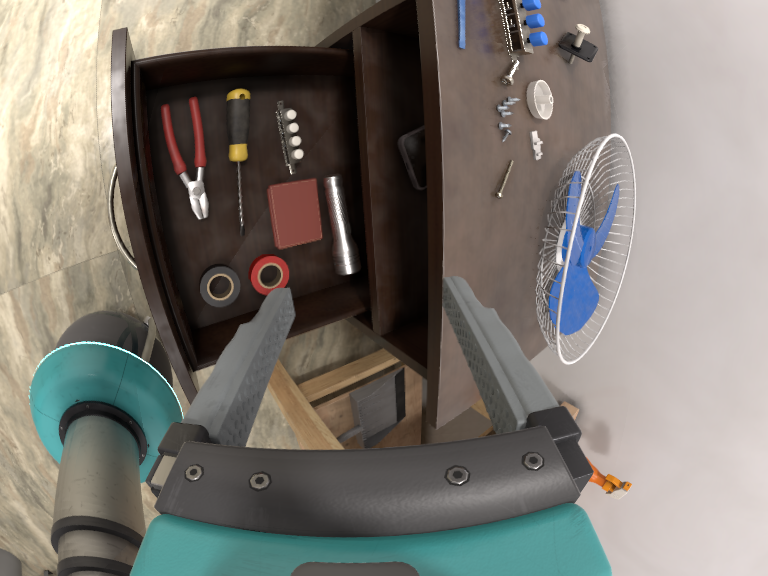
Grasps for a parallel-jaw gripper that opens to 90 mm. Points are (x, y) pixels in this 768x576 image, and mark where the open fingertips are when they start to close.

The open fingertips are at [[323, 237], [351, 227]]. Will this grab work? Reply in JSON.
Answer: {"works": true}

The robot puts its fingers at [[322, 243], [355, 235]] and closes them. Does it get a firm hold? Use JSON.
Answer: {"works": true}

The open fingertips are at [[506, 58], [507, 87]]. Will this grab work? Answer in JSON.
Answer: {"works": false, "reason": "slips"}

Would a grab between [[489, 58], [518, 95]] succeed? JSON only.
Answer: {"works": true}

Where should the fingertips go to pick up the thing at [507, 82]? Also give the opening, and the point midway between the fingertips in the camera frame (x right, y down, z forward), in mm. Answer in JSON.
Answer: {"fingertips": [[502, 60], [516, 81]], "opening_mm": 29, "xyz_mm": [122, -211, 250]}

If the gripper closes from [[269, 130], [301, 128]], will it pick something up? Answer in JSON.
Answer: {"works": true}

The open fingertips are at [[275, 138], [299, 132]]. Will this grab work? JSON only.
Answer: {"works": true}

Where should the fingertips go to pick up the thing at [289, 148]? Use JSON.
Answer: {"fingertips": [[275, 139], [299, 134]]}

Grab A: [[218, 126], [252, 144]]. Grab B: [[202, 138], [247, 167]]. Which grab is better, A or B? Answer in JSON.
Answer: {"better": "A", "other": "blocked"}

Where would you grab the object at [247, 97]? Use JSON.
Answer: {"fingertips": [[217, 144], [256, 139]]}

